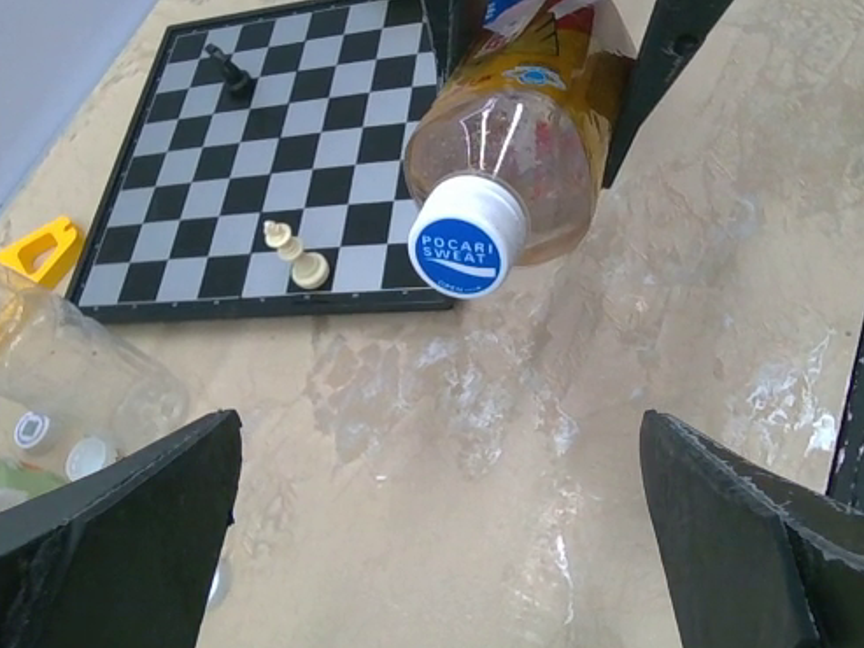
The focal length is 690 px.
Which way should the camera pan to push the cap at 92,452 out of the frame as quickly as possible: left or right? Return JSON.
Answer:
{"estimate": "right"}
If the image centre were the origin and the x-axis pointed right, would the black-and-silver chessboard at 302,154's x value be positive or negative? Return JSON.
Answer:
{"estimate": "negative"}
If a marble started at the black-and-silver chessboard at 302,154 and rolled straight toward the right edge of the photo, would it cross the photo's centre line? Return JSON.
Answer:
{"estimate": "yes"}
